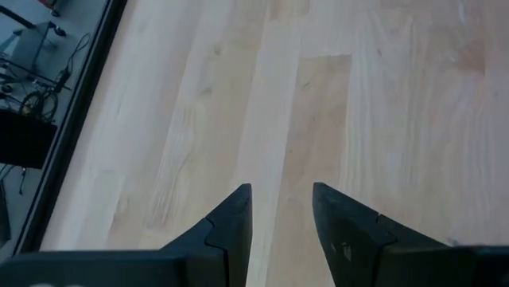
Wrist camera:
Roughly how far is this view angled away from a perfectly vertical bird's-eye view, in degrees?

30 degrees.

